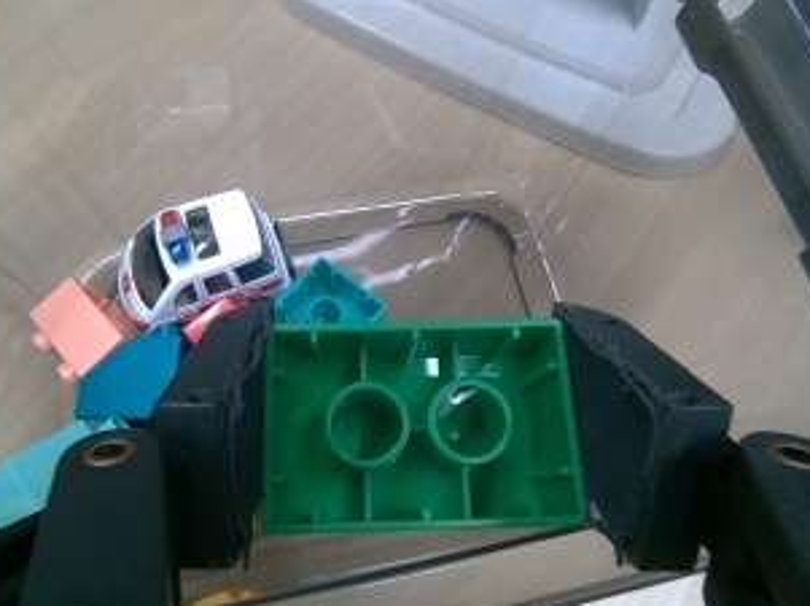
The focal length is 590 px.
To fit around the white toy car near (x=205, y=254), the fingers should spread 3.7 centimetres.
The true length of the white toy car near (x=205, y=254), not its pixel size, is 6.3 centimetres.
